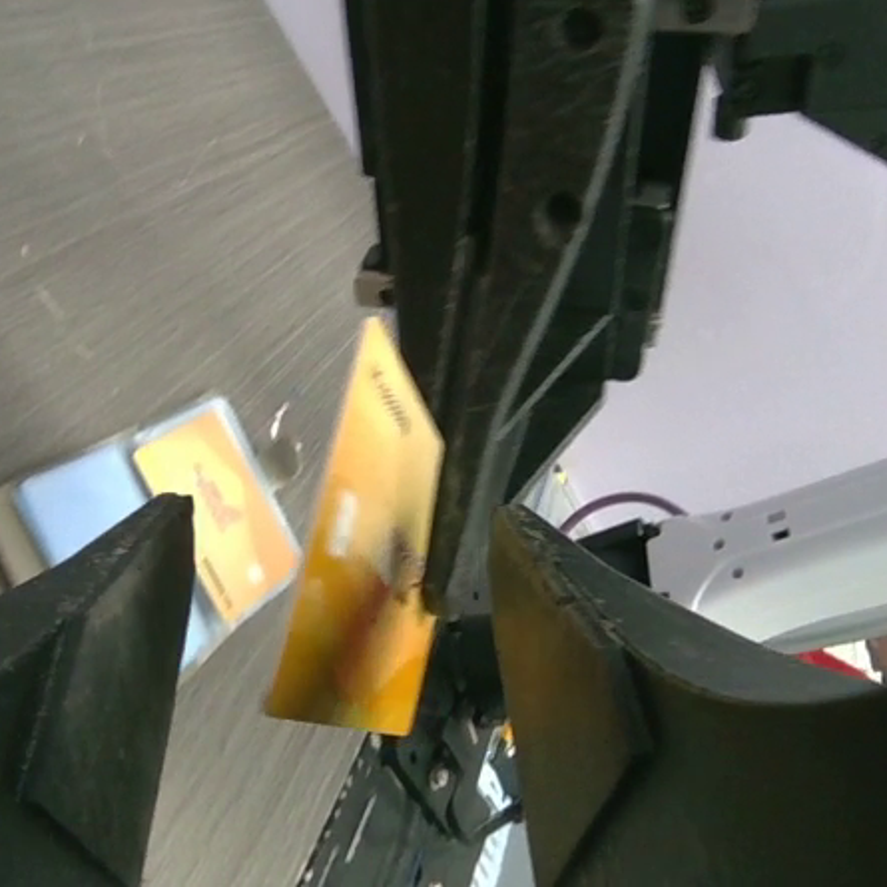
Q: What's the range from the camera to the orange card (centimetres)? Just the number.
A: 13.9
